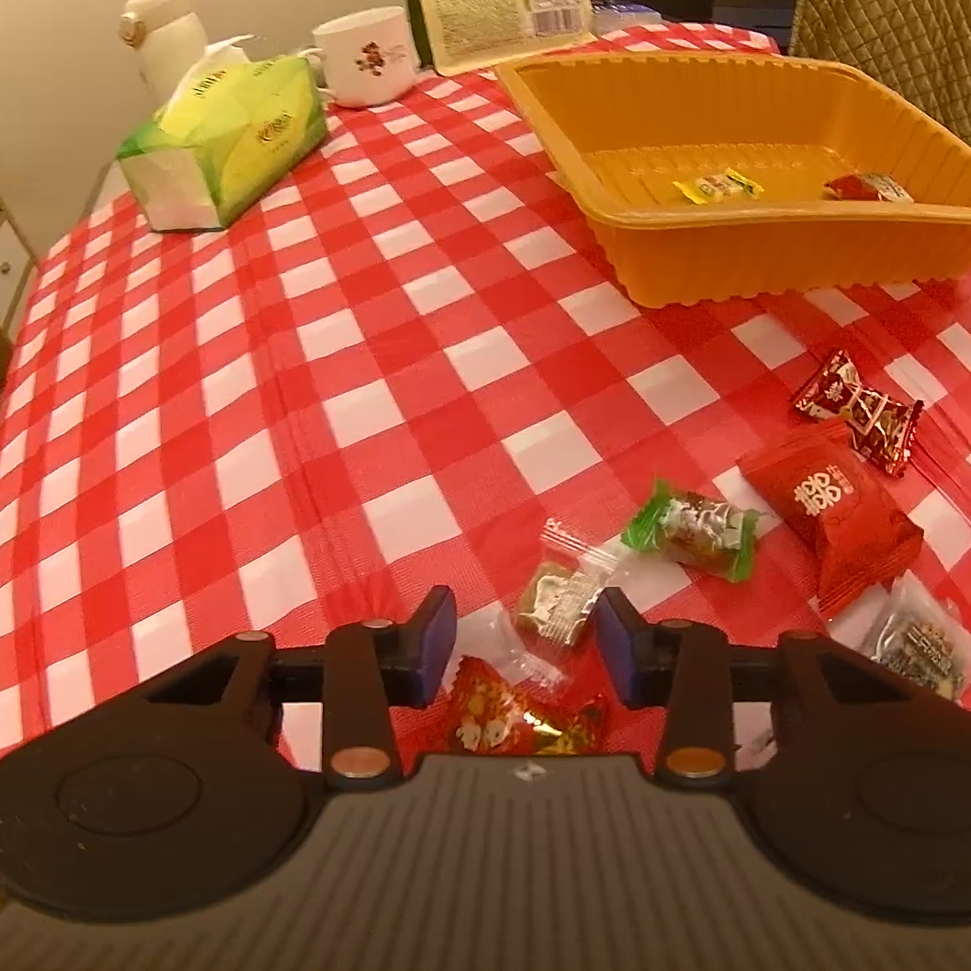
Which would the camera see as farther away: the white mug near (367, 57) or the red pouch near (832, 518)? white mug
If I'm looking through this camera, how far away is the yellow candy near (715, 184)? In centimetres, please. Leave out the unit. 27.9
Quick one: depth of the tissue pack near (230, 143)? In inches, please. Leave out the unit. 11.7
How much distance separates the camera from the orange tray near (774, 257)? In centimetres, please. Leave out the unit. 21.5
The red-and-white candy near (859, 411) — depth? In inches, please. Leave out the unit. 7.6
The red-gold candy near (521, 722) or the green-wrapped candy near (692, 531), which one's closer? red-gold candy
